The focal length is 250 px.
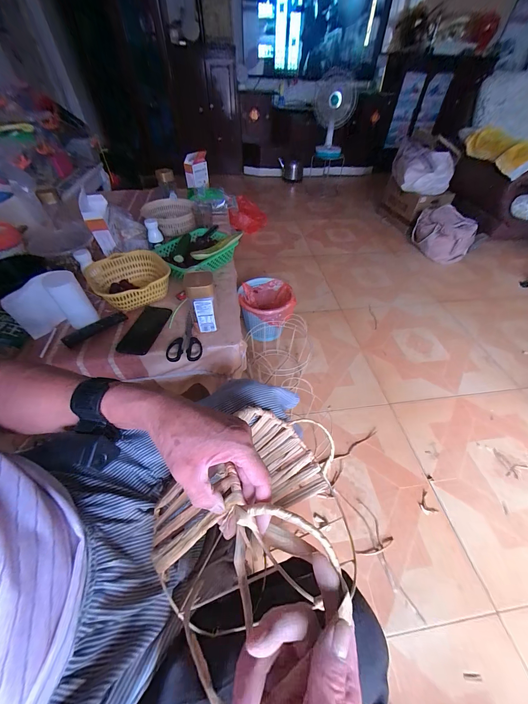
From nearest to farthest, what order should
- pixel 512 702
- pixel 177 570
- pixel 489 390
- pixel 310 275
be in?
pixel 177 570, pixel 512 702, pixel 489 390, pixel 310 275

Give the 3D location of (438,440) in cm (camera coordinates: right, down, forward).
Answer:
(62.9, 32.0, 89.9)

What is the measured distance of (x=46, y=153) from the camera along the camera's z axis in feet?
3.951

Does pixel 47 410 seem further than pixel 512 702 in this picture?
No

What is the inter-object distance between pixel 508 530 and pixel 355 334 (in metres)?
0.841

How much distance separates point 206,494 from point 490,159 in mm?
2315

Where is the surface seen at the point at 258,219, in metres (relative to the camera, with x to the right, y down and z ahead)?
(-0.040, -0.971, 1.869)

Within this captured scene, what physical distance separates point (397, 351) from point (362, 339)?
163 mm

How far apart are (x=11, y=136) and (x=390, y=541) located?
2.122 metres

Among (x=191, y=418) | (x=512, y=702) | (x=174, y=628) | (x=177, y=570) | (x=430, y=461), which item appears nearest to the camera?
(x=191, y=418)

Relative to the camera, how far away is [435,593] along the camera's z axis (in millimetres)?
633

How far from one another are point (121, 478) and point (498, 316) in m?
1.782

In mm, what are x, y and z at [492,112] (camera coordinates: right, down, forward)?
(1466, -1531, 1614)

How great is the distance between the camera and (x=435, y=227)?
1.630 m

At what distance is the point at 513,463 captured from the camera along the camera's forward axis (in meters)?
0.849

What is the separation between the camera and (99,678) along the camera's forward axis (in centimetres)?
24.5

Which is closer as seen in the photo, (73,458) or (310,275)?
(73,458)

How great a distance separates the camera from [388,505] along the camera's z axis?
0.766 meters

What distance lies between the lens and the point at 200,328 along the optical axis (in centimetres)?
61.6

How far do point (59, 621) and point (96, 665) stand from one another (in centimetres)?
8.7

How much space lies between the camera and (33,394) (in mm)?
277

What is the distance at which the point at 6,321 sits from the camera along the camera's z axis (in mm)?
584
